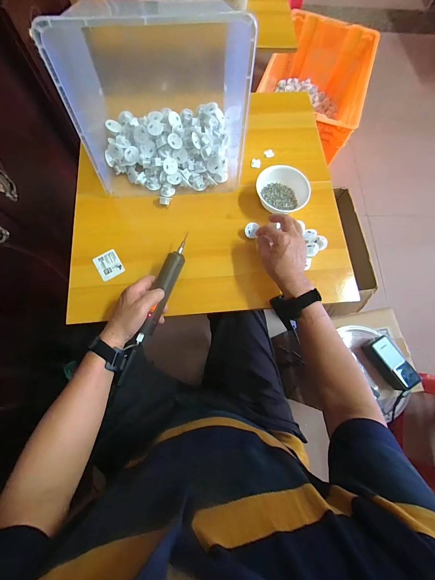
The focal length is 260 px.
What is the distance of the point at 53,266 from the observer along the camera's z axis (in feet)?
2.302

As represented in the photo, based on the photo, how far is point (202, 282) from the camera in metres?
0.551

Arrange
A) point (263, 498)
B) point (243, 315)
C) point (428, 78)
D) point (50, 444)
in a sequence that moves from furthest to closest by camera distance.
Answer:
point (428, 78) > point (243, 315) > point (50, 444) > point (263, 498)

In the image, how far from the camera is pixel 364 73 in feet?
3.232

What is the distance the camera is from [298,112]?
0.659 metres

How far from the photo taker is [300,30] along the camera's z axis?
106.0 centimetres

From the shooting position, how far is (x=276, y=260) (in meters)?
0.465

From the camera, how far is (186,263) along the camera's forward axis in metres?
0.561

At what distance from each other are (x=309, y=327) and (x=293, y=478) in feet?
0.722

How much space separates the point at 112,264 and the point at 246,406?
15.90 inches

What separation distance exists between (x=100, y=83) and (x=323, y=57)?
1.111m

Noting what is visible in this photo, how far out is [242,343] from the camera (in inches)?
21.67

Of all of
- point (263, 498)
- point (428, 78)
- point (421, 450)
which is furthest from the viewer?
point (428, 78)

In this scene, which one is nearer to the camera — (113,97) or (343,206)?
(113,97)

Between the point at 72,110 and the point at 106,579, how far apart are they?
0.581m

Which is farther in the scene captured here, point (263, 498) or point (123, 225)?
point (123, 225)

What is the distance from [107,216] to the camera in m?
0.580

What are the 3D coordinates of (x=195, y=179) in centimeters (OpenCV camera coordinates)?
(-5.0, -25.0, 58.8)

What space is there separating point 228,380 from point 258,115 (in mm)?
641

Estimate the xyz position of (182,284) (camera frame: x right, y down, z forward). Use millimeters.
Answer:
(-73, -13, 549)

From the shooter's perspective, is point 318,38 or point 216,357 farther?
point 318,38

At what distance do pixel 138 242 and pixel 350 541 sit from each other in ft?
1.803

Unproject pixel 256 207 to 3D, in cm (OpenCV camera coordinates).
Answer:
(8.7, -18.5, 58.5)
